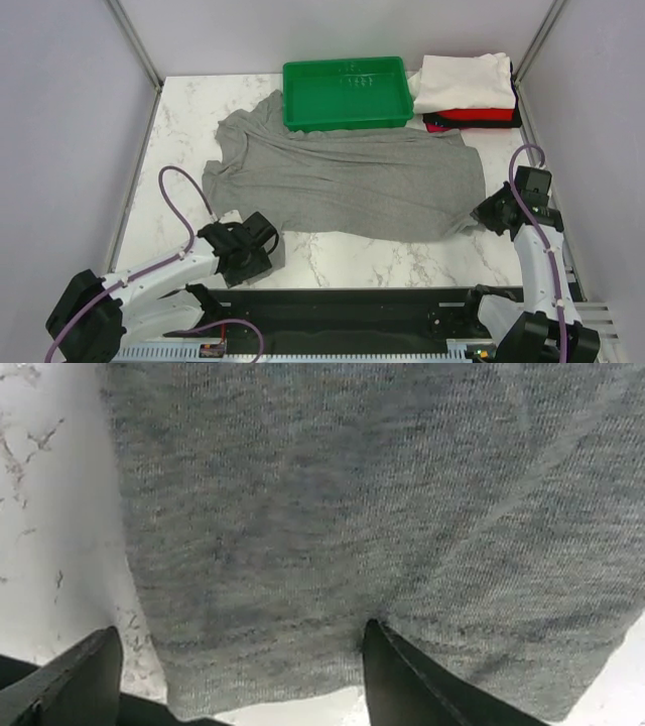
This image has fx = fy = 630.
The side offset from the fingertips to the shirt located at (397, 418) works out to 30mm to the right.
Measured along the approach axis, the fingertips are short of the shirt located at (397, 418) by 16mm.
